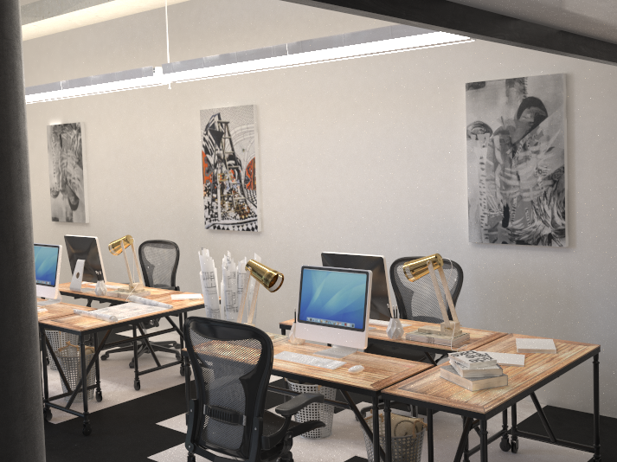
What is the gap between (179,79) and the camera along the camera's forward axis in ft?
17.7

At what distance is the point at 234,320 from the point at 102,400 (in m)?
1.29

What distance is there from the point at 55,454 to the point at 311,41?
3.03 m

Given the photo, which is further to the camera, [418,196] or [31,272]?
[418,196]

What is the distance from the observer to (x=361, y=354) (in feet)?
14.0

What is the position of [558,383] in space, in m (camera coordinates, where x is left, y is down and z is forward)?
(-1.76, 1.07, 5.51)

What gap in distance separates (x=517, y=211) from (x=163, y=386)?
3.12 m

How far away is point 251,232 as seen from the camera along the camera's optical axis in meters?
7.29

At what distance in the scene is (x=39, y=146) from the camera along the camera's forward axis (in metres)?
9.52

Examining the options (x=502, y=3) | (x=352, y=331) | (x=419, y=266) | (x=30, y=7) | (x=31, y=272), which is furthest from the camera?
(x=30, y=7)

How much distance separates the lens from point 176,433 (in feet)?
17.0

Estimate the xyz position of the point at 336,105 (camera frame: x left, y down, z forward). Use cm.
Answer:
(-24, -107, 651)

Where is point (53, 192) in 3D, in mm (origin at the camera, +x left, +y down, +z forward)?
(3140, -473, 9333)

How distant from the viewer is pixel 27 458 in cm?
214

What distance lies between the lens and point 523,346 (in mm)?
4257

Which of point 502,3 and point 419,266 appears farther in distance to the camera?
point 419,266

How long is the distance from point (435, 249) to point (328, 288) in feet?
6.48

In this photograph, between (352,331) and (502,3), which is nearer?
(502,3)

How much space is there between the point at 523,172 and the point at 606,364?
1.41 meters

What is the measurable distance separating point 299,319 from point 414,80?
250cm

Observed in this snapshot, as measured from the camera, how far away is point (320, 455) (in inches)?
187

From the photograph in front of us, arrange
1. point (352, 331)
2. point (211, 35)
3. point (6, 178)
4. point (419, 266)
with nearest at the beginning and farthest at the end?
point (6, 178)
point (352, 331)
point (419, 266)
point (211, 35)

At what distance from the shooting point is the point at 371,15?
2.06m
